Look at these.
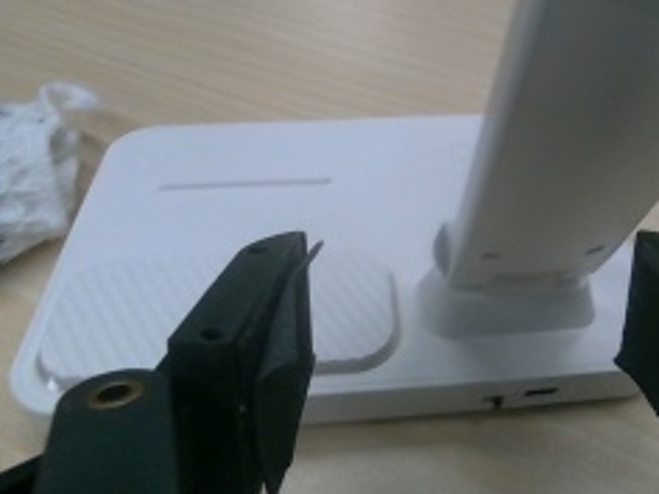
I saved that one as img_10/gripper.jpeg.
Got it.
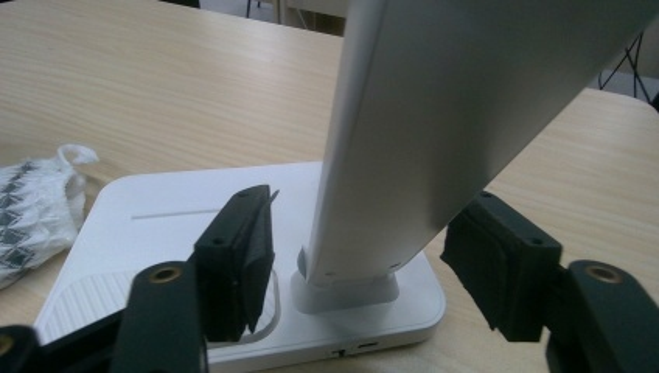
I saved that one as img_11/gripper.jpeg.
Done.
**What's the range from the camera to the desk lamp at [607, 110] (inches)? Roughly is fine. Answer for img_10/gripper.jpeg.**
about 3 inches

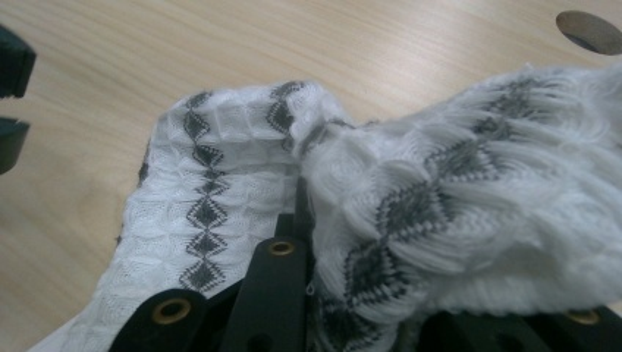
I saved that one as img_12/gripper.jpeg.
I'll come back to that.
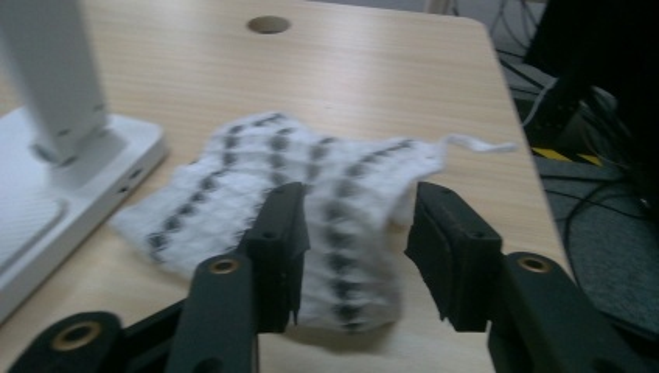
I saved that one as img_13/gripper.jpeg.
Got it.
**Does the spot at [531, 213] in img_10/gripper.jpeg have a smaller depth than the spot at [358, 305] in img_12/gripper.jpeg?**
nope

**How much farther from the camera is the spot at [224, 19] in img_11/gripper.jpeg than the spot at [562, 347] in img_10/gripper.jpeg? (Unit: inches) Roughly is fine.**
12 inches

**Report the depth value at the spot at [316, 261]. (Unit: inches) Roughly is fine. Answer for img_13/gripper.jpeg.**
about 6 inches

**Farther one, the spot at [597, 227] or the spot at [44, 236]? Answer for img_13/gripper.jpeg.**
the spot at [597, 227]

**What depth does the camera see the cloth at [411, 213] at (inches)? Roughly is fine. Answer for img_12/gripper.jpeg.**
about 2 inches

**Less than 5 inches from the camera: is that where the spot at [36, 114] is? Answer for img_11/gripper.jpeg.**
nope

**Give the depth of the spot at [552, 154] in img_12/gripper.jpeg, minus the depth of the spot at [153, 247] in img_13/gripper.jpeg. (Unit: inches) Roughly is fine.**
-4 inches

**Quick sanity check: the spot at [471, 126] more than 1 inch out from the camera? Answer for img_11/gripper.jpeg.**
yep

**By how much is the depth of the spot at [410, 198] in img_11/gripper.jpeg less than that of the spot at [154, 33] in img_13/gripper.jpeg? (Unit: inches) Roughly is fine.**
12 inches

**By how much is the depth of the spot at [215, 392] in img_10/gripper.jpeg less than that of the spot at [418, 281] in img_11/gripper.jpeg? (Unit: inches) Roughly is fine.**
3 inches

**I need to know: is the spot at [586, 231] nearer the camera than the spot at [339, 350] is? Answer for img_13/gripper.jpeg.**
nope

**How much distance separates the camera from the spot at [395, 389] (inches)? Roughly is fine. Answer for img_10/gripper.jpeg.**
about 6 inches

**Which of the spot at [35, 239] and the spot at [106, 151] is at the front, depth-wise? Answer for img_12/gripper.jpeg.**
the spot at [35, 239]

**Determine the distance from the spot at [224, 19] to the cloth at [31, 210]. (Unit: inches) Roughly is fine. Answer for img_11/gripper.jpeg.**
about 15 inches

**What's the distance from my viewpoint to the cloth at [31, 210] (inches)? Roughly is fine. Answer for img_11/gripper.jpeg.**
about 7 inches

